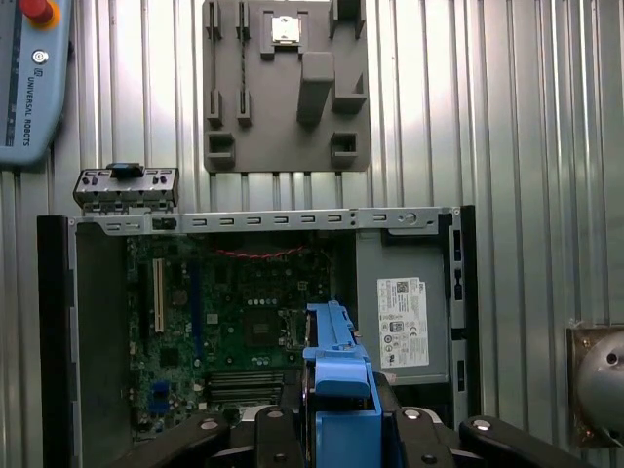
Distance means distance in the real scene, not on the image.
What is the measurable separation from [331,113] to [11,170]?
1.325 feet

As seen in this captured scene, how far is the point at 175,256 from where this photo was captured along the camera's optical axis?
0.463 meters

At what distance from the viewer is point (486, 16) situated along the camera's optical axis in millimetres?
512

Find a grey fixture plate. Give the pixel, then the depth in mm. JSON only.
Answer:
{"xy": [283, 88], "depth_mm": 485}

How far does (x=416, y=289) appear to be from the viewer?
33.8 cm

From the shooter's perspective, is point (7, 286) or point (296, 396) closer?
point (296, 396)

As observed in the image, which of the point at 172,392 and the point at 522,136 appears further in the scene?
the point at 522,136

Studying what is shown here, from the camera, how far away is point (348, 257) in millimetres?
377

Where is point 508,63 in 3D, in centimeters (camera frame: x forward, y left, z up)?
(51.2, -26.3, 23.5)

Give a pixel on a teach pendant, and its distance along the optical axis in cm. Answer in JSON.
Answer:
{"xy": [29, 78], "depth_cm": 44.0}

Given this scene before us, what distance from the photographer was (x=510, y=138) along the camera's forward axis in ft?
1.675

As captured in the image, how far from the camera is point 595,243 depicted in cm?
51.6

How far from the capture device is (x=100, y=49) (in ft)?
1.573

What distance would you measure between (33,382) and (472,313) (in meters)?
0.515

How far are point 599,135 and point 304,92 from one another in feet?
1.382

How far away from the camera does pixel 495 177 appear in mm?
508

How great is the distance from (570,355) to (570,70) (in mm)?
384

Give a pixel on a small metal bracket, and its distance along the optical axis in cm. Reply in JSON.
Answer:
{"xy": [127, 185], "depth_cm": 34.9}

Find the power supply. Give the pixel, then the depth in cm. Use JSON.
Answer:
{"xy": [405, 322], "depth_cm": 33.7}

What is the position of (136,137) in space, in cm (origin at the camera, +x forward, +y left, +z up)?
(48.1, 22.0, 12.7)

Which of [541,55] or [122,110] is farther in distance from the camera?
[541,55]
